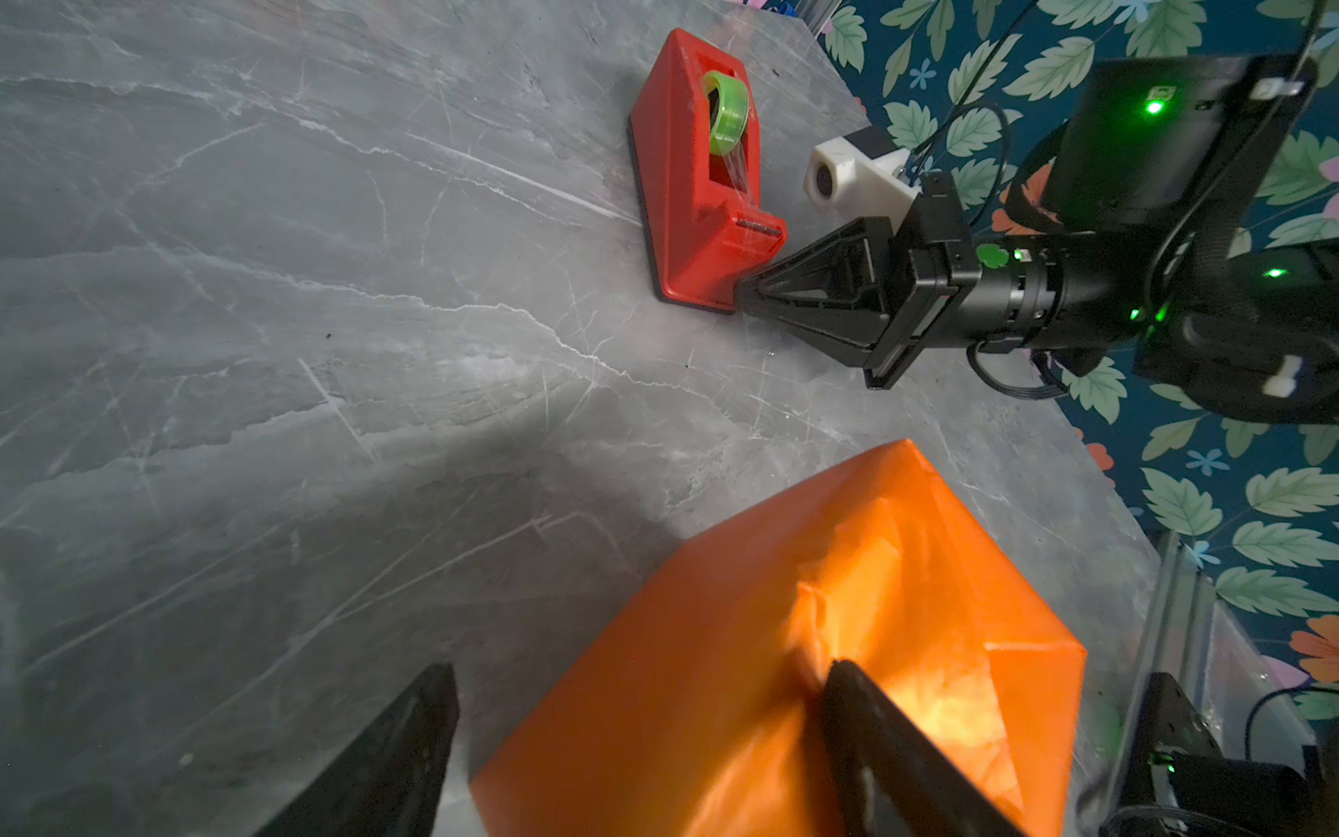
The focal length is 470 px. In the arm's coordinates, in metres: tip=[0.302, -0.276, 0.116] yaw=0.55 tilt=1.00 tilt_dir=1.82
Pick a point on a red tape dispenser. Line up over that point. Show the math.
Red tape dispenser: pixel (713, 236)
Where the gripper would land: (518, 687)
Gap right in the image ≈ 0.071 m
Gap up in the image ≈ 0.206 m
Image right, in the arm's axes = (cos(yaw), sin(yaw)) = (cos(0.55), sin(0.55)) = (0.853, 0.523)
Image up, in the arm's axes = (-sin(yaw), cos(yaw)) = (-0.523, 0.853)
Move = gap right × image right + gap up × image up = 0.071 × (0.853, 0.523) + 0.206 × (-0.523, 0.853) = (-0.047, 0.213) m
Goal = tip + move = (0.302, -0.276) + (-0.047, 0.213) = (0.255, -0.063) m
Distance to move = √((-0.047)² + 0.213²) = 0.218 m
Lined up before the move (within 0.02 m)? 0.218 ≥ 0.02, so no
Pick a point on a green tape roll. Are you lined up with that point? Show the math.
Green tape roll: pixel (727, 91)
Where the gripper would land: (518, 687)
Gap right in the image ≈ 0.072 m
Gap up in the image ≈ 0.294 m
Image right, in the arm's axes = (cos(yaw), sin(yaw)) = (cos(0.55), sin(0.55)) = (0.853, 0.523)
Image up, in the arm's axes = (-sin(yaw), cos(yaw)) = (-0.523, 0.853)
Move = gap right × image right + gap up × image up = 0.072 × (0.853, 0.523) + 0.294 × (-0.523, 0.853) = (-0.092, 0.288) m
Goal = tip + move = (0.302, -0.276) + (-0.092, 0.288) = (0.210, 0.012) m
Distance to move = √((-0.092)² + 0.288²) = 0.302 m
Lined up (within 0.02 m)? 0.302 ≥ 0.02, so no
